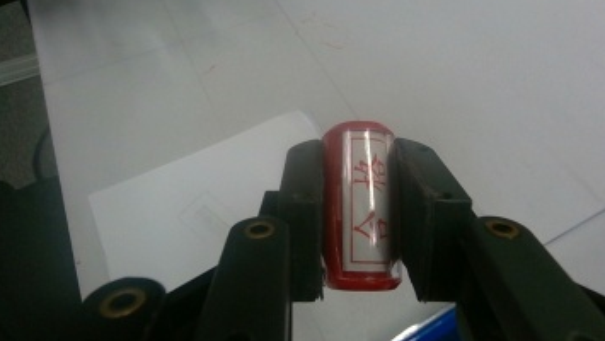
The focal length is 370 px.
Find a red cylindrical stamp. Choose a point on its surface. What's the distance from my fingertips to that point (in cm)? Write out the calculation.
Where the fingertips would meet: pixel (353, 178), depth ~ 11.2 cm
Red cylindrical stamp: pixel (362, 266), depth ~ 8.9 cm
Ahead = object depth - fingertip depth = 8.9 - 11.2 = -2.3 cm
Right of the fingertips ~ 0.0 cm
Down from the fingertips ~ 2.0 cm
Distance = sqrt(ahead**2 + right**2 + down**2) = sqrt((-2.3)**2 + 0.0**2 + 2.0**2) = 3.0 cm
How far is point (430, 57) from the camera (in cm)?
30.8
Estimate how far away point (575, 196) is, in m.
0.245
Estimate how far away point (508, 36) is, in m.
0.326
